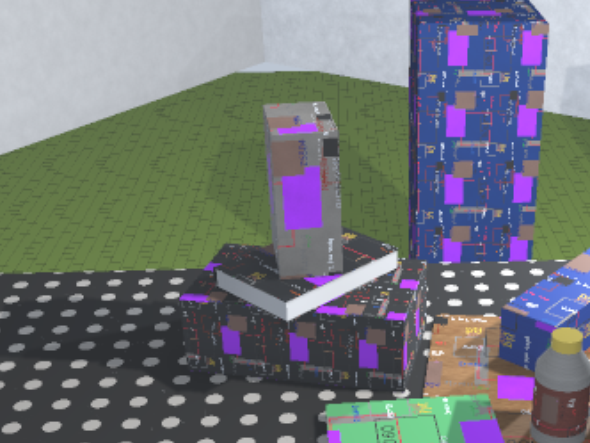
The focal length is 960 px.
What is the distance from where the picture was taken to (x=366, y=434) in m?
0.948

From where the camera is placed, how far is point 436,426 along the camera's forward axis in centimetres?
95.4

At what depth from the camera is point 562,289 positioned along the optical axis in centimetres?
109.2

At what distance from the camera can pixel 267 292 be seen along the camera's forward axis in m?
1.018

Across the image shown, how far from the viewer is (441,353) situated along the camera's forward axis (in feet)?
3.625

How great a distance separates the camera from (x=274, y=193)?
100.2cm

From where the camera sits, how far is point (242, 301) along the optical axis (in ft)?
3.466

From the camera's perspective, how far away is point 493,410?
97.3cm
